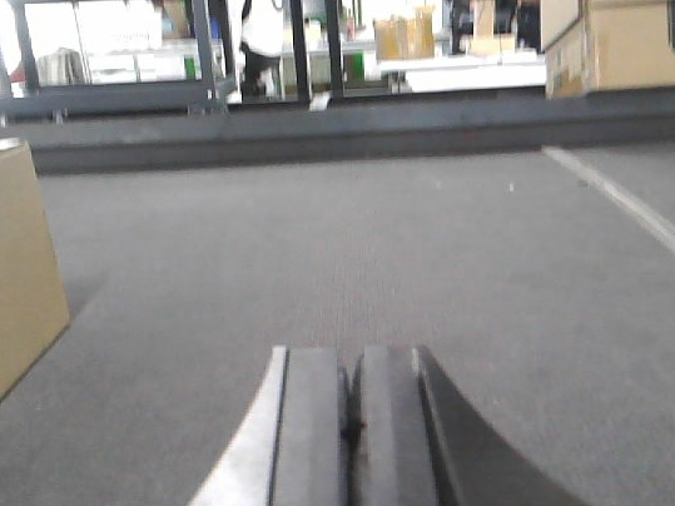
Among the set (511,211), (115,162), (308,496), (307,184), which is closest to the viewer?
(308,496)

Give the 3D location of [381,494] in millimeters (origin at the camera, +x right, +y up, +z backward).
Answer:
(6, -31, -81)

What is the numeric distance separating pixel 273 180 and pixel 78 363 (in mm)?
477

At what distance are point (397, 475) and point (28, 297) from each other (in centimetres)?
44.0

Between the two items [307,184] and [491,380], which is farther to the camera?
[307,184]

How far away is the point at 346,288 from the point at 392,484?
45.7cm

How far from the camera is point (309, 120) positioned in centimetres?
96.0

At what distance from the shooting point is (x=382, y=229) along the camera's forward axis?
26.24 inches

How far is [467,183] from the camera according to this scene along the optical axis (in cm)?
80.1

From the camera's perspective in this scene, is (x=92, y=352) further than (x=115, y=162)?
No

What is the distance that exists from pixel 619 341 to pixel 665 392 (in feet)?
0.195

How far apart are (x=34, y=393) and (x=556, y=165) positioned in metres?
0.684

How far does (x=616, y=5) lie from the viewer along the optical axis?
34.35 inches

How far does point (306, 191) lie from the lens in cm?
83.2

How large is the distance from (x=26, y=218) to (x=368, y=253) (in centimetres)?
30.0

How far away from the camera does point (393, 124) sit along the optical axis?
95.1 cm

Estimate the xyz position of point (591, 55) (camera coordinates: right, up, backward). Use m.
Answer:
(0.374, 0.291, -0.900)

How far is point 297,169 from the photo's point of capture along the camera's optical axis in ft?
3.073

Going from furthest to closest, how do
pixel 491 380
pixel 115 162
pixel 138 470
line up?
1. pixel 115 162
2. pixel 491 380
3. pixel 138 470

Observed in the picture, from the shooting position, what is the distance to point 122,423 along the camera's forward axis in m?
0.387

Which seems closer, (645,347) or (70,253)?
(645,347)

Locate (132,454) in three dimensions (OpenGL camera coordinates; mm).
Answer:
(-116, -113, -360)

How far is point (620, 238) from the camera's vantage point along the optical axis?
0.600 metres
